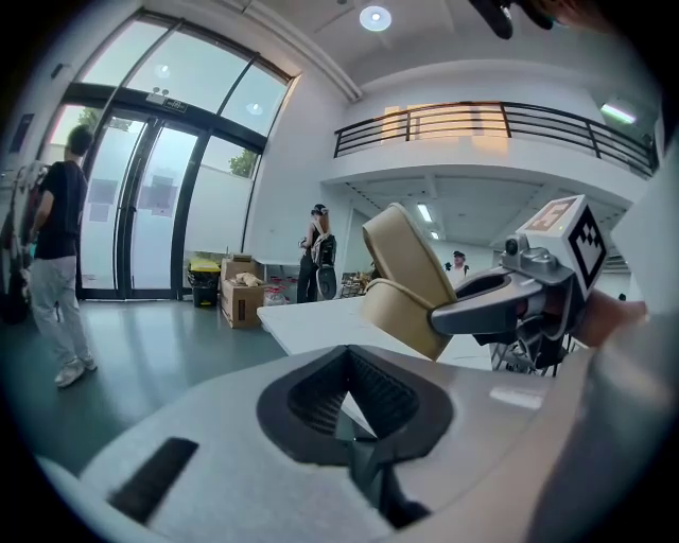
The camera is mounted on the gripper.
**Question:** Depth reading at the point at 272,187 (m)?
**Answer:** 2.25

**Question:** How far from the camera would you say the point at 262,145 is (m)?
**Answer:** 2.09

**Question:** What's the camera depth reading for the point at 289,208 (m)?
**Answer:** 2.55

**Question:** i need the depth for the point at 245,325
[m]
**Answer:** 1.62

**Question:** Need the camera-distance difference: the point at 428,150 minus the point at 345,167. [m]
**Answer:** -0.85

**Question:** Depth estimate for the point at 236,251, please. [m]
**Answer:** 2.25

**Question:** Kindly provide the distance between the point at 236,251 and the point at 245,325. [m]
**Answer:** 1.25

